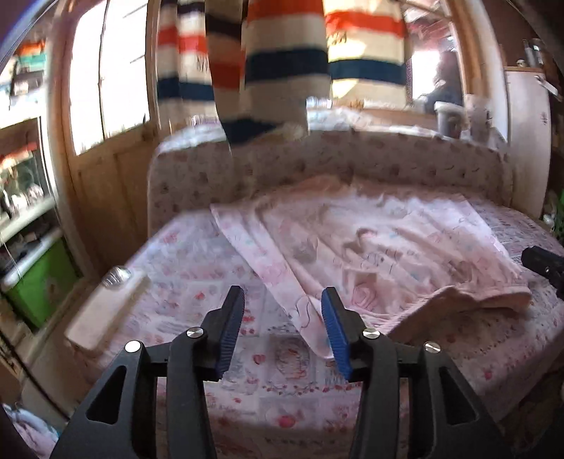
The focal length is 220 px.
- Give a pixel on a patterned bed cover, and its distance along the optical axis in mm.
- (197, 268), 265 millimeters
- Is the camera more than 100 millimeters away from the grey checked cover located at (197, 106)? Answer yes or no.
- This image doesn't seem to have a grey checked cover in it.
